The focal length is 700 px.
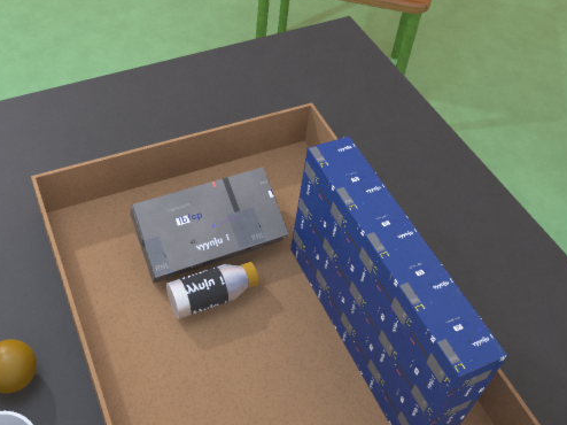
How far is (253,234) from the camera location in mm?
887

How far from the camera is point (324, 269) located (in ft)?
2.740

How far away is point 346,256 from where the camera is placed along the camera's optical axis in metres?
0.765

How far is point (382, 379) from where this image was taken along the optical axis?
771mm

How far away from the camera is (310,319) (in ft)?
2.832

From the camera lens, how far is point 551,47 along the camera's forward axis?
2371 millimetres

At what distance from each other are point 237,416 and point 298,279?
7.69 inches

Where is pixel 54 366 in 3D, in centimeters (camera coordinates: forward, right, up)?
(79.7, -26.0, -17.5)

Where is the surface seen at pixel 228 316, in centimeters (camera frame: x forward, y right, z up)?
(85.5, -6.6, -12.6)

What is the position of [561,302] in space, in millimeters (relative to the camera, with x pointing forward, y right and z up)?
(918, 357, -115)

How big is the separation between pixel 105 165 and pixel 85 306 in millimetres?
185

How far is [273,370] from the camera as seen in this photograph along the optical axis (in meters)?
0.817

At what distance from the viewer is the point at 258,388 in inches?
31.55

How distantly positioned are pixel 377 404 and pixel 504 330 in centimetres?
19.9

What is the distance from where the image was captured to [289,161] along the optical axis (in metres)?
1.026
